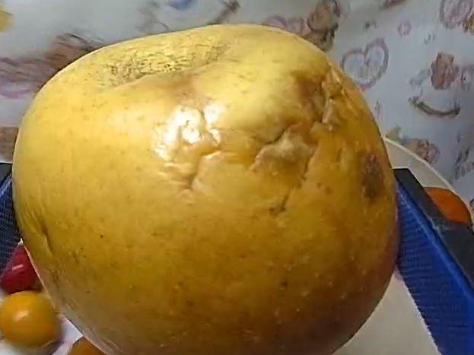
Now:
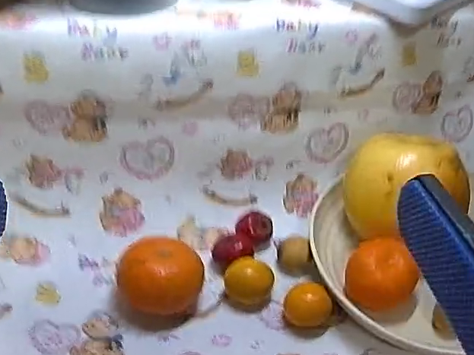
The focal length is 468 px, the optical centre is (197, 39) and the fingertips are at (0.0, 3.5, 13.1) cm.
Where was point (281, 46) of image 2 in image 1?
out of view
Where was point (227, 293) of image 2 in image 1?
[4, 333]
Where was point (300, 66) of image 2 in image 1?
[82, 8]
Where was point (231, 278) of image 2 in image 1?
[2, 321]
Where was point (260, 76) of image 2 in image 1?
[16, 29]
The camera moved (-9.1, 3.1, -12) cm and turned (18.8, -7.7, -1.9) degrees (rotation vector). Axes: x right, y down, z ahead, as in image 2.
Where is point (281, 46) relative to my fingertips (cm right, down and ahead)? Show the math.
In image 1: out of view, so can't triangulate
Depth ≈ 30.3 cm
Right of the camera = (x − centre x) × depth / focal length = (281 − 197) × 30.3 / 468 = 5.4 cm
Down from the camera = (y − centre y) × depth / focal length = (46 − 39) × 30.3 / 468 = 0.5 cm
Offset = (right, down, depth) − fingertips = (5.4, 0.5, 30.3) − (0.0, 3.5, 13.1) = (5.4, -3.0, 17.2) cm
Between the fingers? no
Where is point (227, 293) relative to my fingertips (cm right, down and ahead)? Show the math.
In image 1: (4, 333)
Lens distortion: too large to triangulate
Depth ≈ 24.6 cm
Right of the camera ≈ 1.8 cm
Down from the camera ≈ 14.9 cm
Offset = (right, down, depth) − fingertips = (1.8, 14.9, 24.6) − (0.0, 3.5, 13.1) = (1.8, 11.4, 11.5) cm
Between the fingers? no
